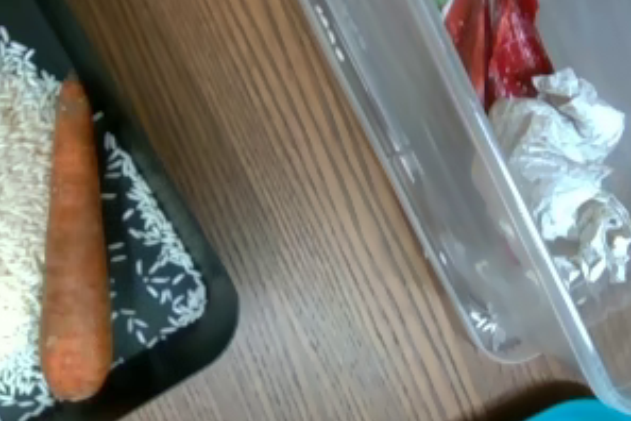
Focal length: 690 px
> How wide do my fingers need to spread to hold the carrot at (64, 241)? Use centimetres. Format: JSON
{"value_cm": 2.3}
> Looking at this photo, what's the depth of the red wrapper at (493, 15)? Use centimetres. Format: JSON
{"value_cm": 29.0}
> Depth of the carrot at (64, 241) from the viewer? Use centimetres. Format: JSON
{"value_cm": 26.9}
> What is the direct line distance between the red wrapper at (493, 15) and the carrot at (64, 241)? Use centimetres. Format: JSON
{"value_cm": 19.9}
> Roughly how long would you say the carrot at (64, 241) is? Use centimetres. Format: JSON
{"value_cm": 12.6}
